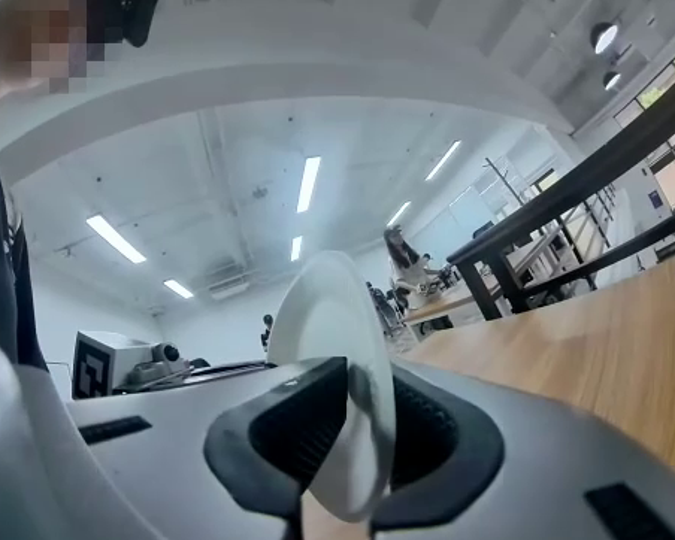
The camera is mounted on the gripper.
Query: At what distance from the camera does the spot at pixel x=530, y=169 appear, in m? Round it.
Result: 4.2 metres.
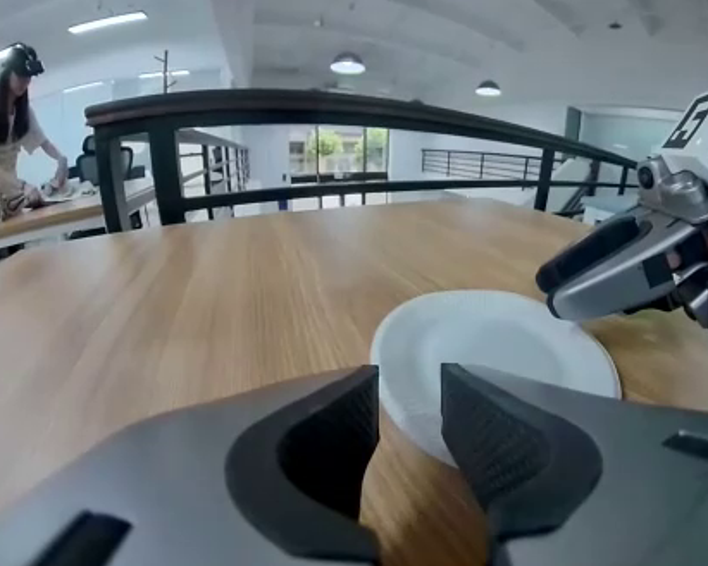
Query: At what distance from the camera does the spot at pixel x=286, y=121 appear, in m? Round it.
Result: 0.5 metres.
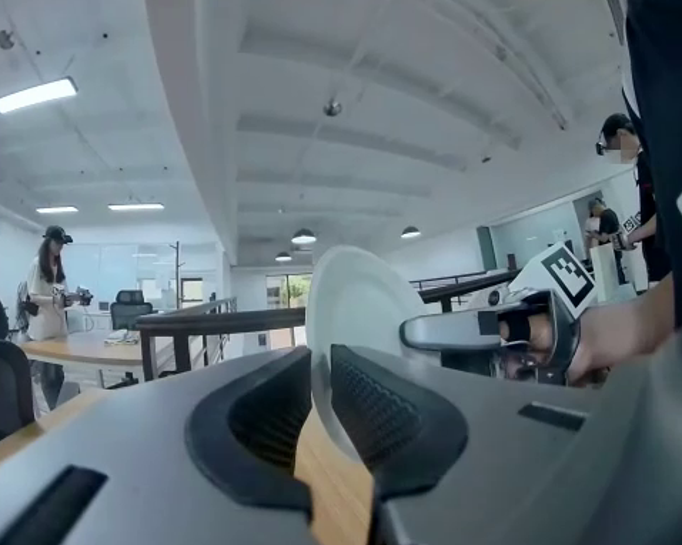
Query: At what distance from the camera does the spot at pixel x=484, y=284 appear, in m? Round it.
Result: 1.5 metres.
